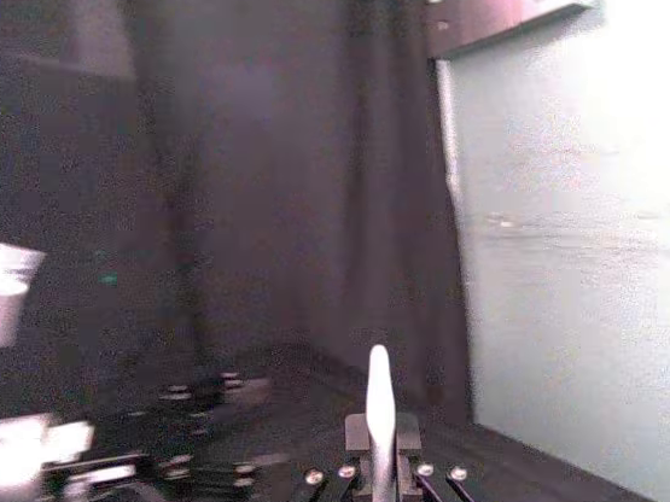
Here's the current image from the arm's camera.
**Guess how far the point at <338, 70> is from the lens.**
Approx. 80.0cm.

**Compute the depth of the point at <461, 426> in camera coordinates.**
Approx. 51.9cm.

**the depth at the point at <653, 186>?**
Approx. 59.1cm.

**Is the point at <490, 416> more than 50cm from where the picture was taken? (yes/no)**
Yes.

